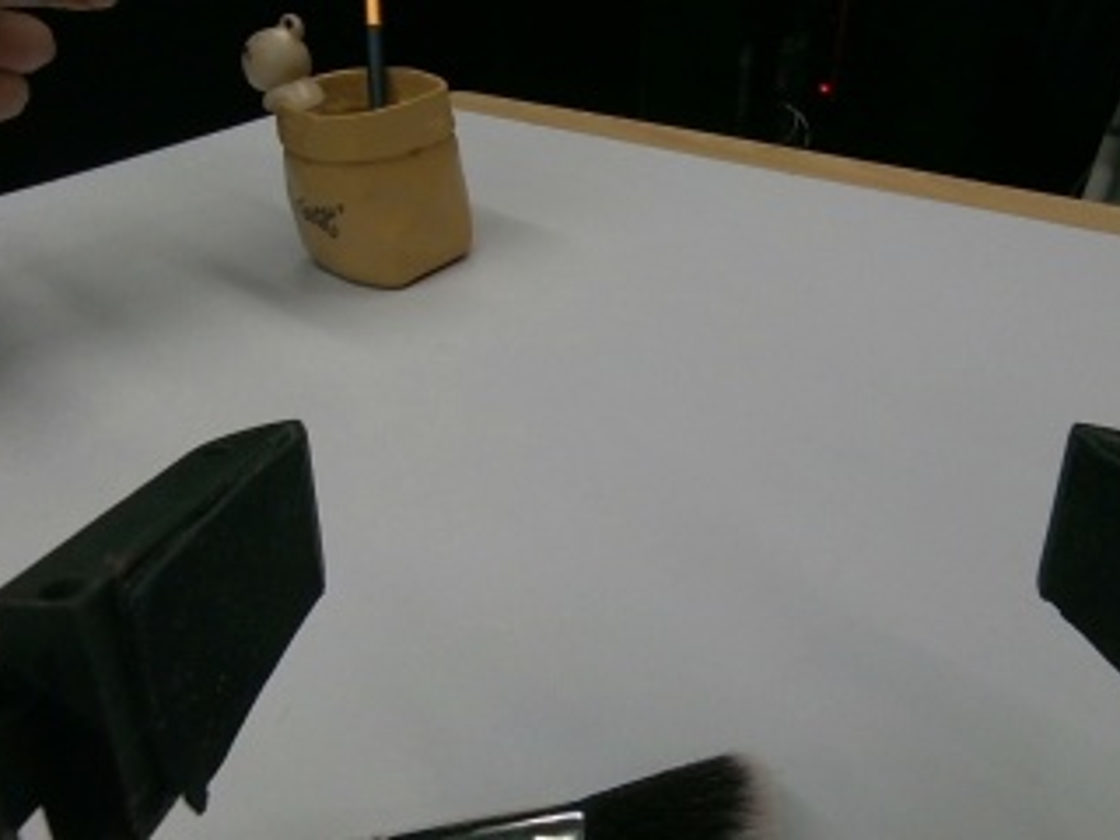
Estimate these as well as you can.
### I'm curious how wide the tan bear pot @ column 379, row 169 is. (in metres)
It measures about 0.077 metres.

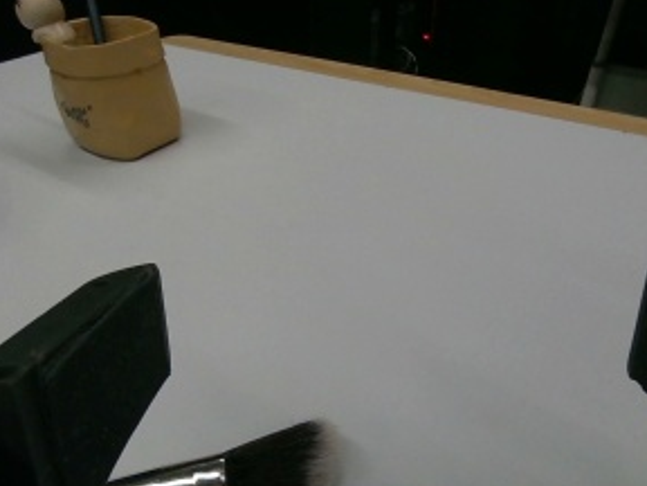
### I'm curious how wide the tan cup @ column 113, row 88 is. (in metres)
It measures about 0.075 metres.

